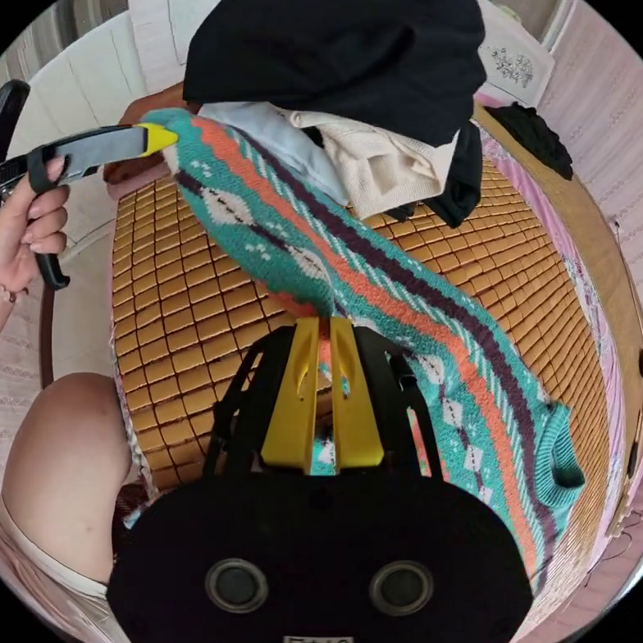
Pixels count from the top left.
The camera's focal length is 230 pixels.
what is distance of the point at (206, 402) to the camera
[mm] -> Maybe 186 mm.
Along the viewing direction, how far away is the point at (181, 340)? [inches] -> I'd say 7.7 in.
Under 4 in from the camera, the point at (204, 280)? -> No
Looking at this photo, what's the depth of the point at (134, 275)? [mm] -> Approximately 206 mm.
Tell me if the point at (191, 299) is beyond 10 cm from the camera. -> Yes
